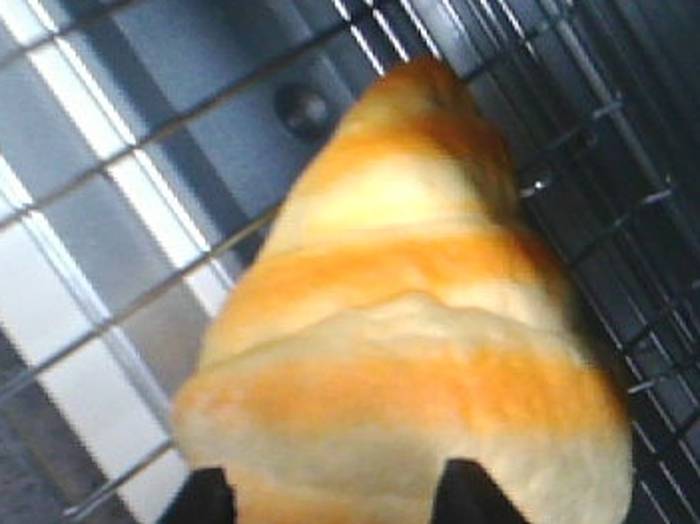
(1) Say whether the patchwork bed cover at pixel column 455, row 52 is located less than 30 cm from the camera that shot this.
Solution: This image doesn't seem to have a patchwork bed cover in it.
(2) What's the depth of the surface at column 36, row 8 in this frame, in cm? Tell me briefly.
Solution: 20.9 cm from the camera.
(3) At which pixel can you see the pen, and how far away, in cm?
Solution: There isn't a pen in this view.
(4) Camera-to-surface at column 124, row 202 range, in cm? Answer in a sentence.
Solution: That's 21.3 cm.
